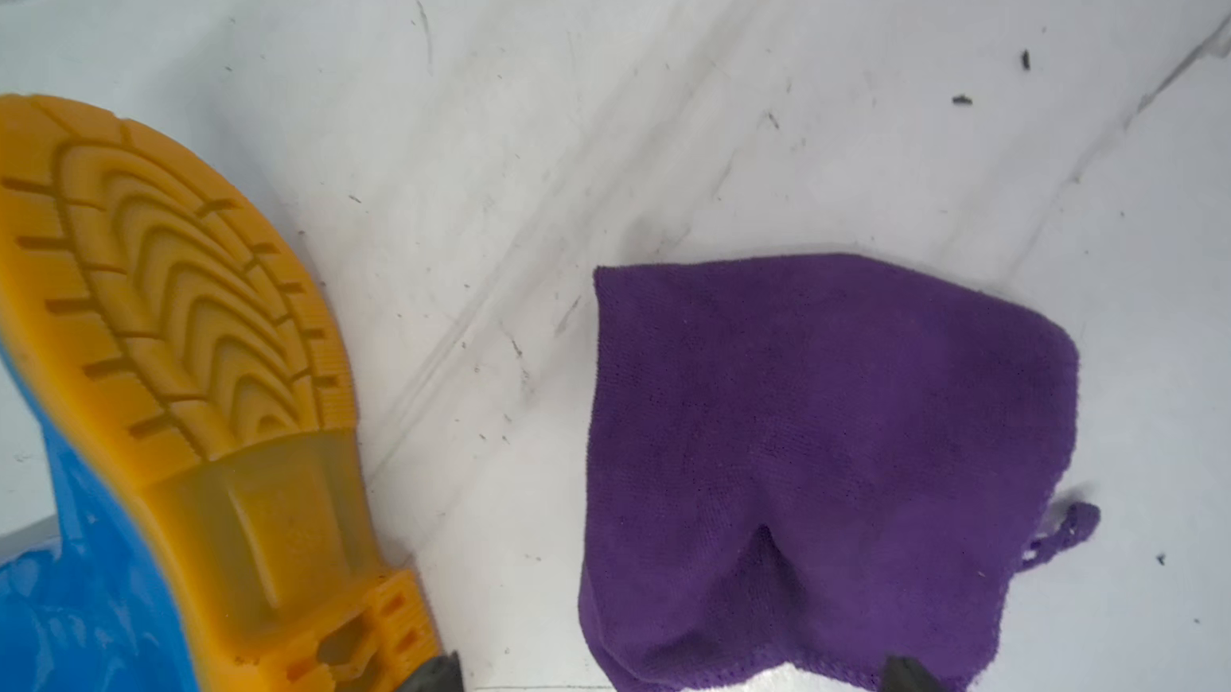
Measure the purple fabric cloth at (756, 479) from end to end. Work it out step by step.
Real size ≈ 13.1 cm
Opposite edges: (587, 484), (1062, 471)
Size in the image = sqrt((1062 - 587)^2 + (484 - 471)^2) = 475 px
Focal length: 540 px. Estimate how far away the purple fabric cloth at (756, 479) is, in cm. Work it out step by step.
Distance from the camera = focal length * real size / size in the image = 540 * 13.1 / 475 = 14.9 cm
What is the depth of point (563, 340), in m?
0.198
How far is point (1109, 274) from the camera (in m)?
0.162
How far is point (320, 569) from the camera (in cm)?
18.8
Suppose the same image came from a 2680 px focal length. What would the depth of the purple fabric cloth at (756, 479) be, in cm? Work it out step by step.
Distance from the camera = focal length * real size / size in the image = 2680 * 13.1 / 475 = 73.9 cm
